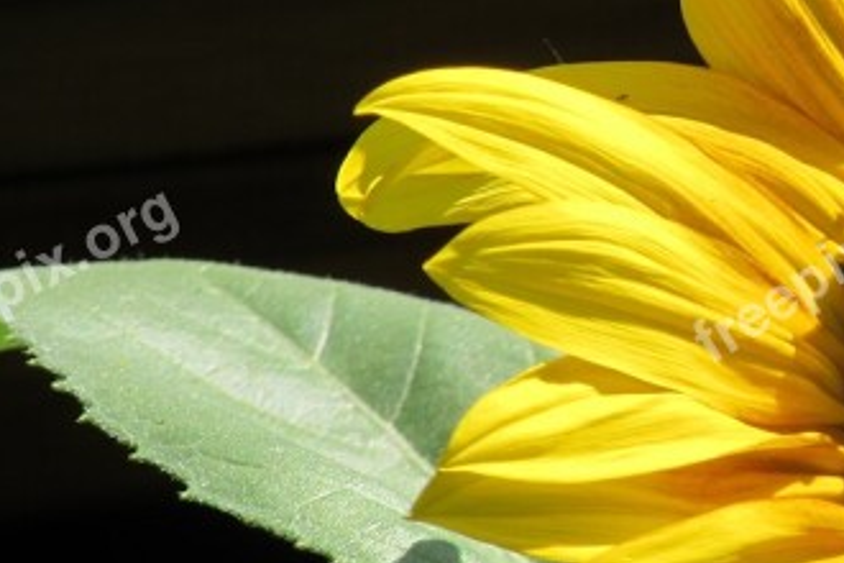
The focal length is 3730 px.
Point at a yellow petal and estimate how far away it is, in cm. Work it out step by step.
Position in the image: (589, 157)
Edges: (384, 85), (814, 239)
Size in the image = sqrt((814 - 384)^2 + (239 - 85)^2) = 457 px
Real size: about 4.4 cm
Depth = focal length * real size / size in the image = 3730 * 4.4 / 457 = 35.9 cm
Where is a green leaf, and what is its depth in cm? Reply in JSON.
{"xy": [272, 410], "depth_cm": 40.9}
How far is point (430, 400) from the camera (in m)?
0.426
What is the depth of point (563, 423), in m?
0.344
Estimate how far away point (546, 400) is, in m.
0.346
